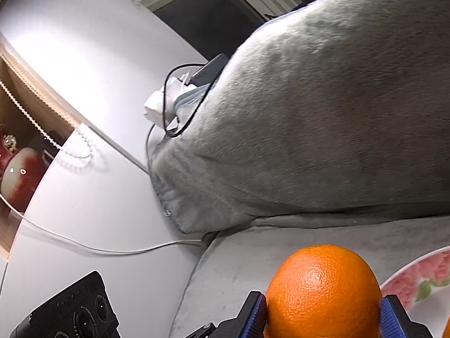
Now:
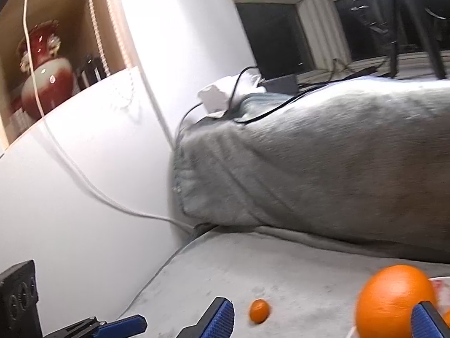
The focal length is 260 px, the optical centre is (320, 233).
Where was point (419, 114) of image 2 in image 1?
[328, 38]
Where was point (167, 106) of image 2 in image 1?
[125, 141]
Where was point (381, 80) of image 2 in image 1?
[278, 19]
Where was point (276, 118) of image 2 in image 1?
[199, 116]
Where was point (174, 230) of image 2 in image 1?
[184, 249]
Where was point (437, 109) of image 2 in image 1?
[349, 19]
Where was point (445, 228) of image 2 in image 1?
[440, 176]
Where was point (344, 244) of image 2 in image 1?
[336, 217]
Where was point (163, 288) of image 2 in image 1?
[190, 311]
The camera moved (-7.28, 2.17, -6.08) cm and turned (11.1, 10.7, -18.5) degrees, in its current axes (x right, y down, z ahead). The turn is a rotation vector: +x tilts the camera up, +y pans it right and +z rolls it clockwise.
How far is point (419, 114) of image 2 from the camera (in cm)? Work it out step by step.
Same point in image 1: (328, 38)
Lens distortion: too large to triangulate
Depth by eye ~ 19.3 cm
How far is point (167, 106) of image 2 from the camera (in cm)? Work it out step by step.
Same point in image 1: (125, 141)
Lens distortion: too large to triangulate
Depth by eye ~ 40.8 cm
